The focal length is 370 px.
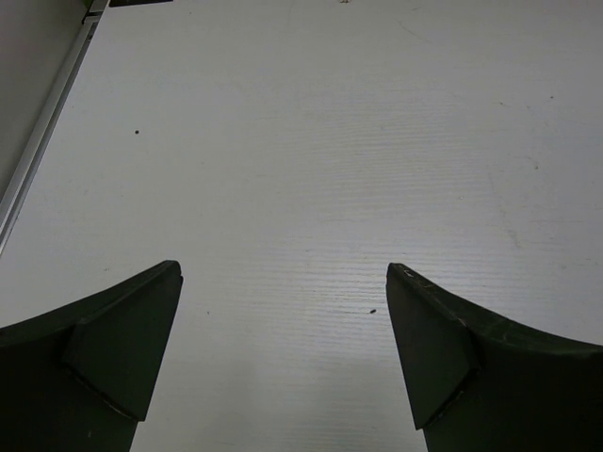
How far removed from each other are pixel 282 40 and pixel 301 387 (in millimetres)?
296

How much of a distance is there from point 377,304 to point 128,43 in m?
0.35

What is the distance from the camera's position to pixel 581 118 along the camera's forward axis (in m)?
0.27

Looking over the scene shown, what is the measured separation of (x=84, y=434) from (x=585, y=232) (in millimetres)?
278

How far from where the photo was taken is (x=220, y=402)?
0.22 metres

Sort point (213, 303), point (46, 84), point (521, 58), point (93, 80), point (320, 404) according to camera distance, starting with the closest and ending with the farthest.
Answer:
point (320, 404), point (213, 303), point (521, 58), point (93, 80), point (46, 84)

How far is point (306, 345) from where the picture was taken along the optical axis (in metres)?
0.23

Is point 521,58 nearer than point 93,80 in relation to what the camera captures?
Yes

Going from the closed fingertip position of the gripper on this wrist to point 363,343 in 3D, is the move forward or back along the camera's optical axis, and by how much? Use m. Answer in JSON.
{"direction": "forward", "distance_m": 0.072}

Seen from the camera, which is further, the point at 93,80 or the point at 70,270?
the point at 93,80

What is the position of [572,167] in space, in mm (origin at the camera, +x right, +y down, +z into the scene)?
(190, -43, 250)

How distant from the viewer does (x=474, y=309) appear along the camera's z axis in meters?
0.09

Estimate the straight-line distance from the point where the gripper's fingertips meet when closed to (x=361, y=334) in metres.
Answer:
0.10

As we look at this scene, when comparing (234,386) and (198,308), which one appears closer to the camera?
(234,386)

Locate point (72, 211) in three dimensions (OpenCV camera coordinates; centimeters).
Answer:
(-17.7, -1.5, 29.2)

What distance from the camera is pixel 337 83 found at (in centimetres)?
31.0

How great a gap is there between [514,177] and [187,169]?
24.1 cm

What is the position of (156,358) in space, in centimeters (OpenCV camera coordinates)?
(-4.7, 4.4, 12.6)

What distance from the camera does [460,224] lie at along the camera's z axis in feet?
0.80

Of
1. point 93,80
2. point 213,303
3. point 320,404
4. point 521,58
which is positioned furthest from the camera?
point 93,80

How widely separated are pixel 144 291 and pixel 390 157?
0.21 metres

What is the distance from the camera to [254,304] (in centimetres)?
24.0

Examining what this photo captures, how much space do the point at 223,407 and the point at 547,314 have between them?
0.647 ft

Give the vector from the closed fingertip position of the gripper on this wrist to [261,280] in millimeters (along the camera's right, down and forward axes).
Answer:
(-17, 17, 97)

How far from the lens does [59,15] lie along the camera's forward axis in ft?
1.39

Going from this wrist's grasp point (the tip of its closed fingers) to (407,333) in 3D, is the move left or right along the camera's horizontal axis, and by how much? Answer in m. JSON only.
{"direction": "right", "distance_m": 0.042}

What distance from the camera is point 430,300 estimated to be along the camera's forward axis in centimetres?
10.0
